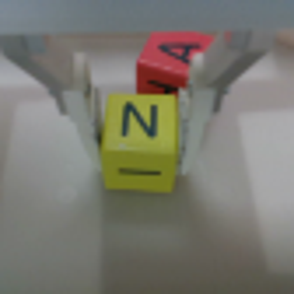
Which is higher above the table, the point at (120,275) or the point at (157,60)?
It's the point at (157,60).
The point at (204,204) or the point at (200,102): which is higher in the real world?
It's the point at (200,102).
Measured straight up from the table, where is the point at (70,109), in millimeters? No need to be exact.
Its height is 33mm.
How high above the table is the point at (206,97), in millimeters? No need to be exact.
Its height is 41mm.
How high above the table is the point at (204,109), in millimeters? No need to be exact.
It's 33mm up.
